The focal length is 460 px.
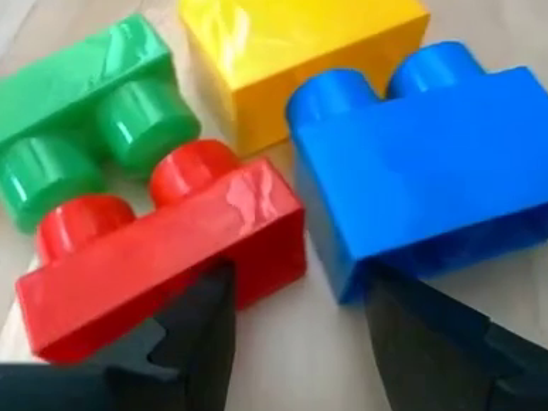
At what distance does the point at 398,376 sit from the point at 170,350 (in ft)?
0.150

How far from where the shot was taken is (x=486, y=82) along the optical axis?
12.3 centimetres

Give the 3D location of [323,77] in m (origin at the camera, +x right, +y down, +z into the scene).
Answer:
(0.014, -0.036, 0.128)

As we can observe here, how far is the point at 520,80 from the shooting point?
123 millimetres

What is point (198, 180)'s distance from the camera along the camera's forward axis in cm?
11.4

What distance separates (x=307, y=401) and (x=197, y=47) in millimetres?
104

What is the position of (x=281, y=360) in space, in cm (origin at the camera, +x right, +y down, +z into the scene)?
(0.2, 4.0, 11.9)

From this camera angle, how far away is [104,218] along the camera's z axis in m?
0.111

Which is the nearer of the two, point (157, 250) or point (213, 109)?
point (157, 250)

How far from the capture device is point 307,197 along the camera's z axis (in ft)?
0.413

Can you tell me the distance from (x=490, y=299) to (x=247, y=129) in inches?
3.24

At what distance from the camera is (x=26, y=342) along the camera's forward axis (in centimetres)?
12.1

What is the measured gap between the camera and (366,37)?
0.428 ft

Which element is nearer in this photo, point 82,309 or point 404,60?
point 82,309

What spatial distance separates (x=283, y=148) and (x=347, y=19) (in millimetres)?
43

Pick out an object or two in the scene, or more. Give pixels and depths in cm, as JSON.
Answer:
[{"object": "yellow two-stud brick", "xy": [298, 29], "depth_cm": 13.3}, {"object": "blue two-stud plastic brick", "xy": [445, 169], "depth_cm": 10.9}, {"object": "red two-stud plastic brick", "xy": [166, 250], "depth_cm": 10.1}, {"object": "green two-stud brick", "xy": [67, 122], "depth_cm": 12.1}]

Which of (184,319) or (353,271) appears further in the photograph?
(353,271)

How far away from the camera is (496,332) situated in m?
0.072
